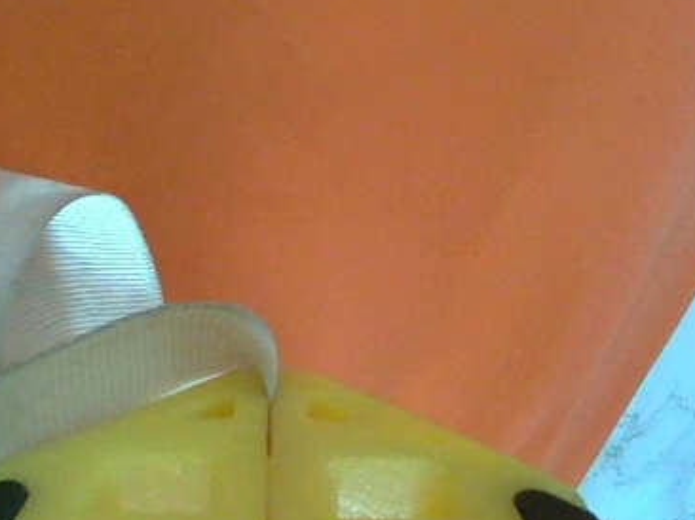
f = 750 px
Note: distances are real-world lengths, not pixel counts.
Input: what is distance between the point at (187, 76) and the point at (390, 158)
Output: 0.053 meters
Input: What's the length of the vector from the point at (521, 315) to the point at (169, 380)?
Output: 0.153 meters
Input: How much distance separates the camera from the point at (390, 158)?
Output: 0.158 meters
Input: The point at (631, 105) — depth?
Output: 0.212 meters
Input: What's the z-distance of the point at (187, 76) from the camera?
Output: 0.119 meters
Input: Depth check: is the point at (169, 380) in front of the point at (657, 304) from the camera's point of view?
Output: Yes
